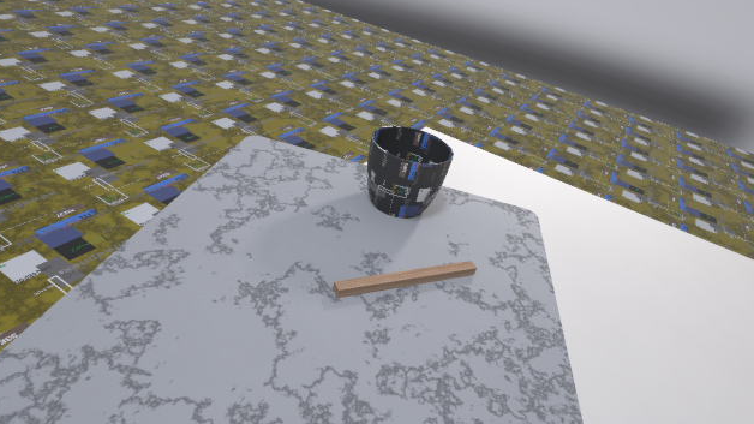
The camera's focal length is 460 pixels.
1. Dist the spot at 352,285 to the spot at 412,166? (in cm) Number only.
14.8
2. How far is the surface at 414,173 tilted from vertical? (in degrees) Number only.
2
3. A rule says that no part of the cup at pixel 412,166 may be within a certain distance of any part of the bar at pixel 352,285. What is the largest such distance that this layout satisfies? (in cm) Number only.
8.6
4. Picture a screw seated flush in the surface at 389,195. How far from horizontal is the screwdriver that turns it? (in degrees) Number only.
12
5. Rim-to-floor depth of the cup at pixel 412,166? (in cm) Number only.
7.5
